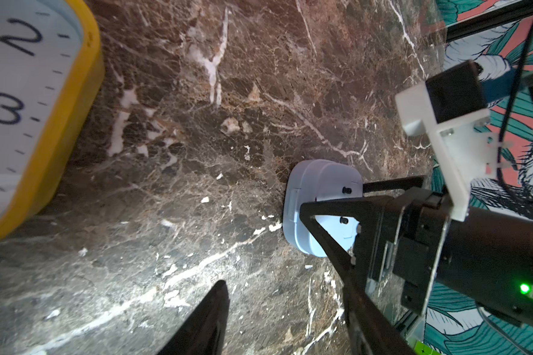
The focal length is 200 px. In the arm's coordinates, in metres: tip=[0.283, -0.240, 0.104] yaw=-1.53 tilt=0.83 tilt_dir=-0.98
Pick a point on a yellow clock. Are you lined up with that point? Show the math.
Yellow clock: at (71, 103)
Where the gripper would land, going straight down: (207, 237)
Gap right in the picture ≈ -0.068 m
Gap up in the picture ≈ 0.078 m
Picture right, in the arm's axes = (cos(yaw), sin(yaw)) = (cos(-1.53), sin(-1.53)) = (0.041, -0.999)
Picture up, in the arm's axes = (-sin(yaw), cos(yaw)) = (0.999, 0.041)
Move = gap right × picture right + gap up × picture up = -0.068 × (0.041, -0.999) + 0.078 × (0.999, 0.041) = (0.075, 0.071) m
Goal = tip + move = (0.283, -0.240) + (0.075, 0.071) = (0.358, -0.169) m
Distance to move = √(0.075² + 0.071²) = 0.103 m
Lined up (within 0.02 m)? 0.103 ≥ 0.02, so no
